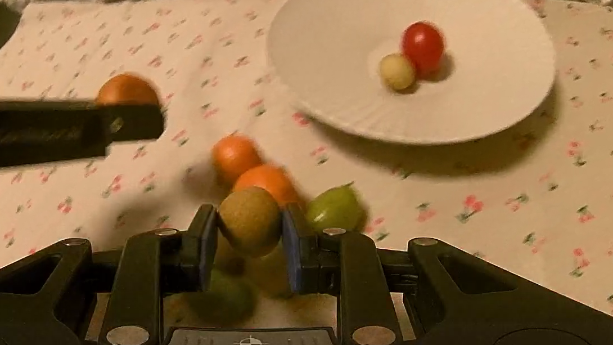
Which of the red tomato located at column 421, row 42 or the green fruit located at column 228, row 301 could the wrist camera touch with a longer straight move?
The red tomato
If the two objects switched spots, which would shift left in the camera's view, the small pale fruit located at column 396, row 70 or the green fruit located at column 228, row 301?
The small pale fruit
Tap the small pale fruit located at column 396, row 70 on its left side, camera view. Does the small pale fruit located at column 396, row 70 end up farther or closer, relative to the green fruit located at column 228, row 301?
Farther
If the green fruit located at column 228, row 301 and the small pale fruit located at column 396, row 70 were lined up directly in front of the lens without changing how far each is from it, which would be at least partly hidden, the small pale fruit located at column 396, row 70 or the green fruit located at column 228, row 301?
The small pale fruit
